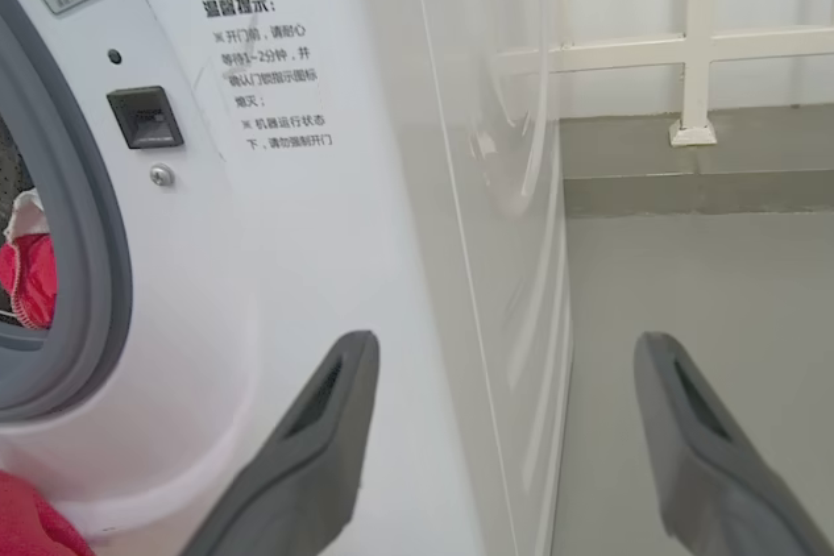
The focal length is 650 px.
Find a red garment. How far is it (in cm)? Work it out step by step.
Location: (27, 270)
Edge pixels: (22, 237), (33, 328)
Span in pixels = sqrt((33 - 22)^2 + (328 - 237)^2) = 92 px
True span ≈ 5.9 cm
Depth = focal length * true span / span in pixels = 650 * 5.9 / 92 = 41.7 cm
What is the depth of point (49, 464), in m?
0.389
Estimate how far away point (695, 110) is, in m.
1.145
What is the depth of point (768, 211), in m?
1.059
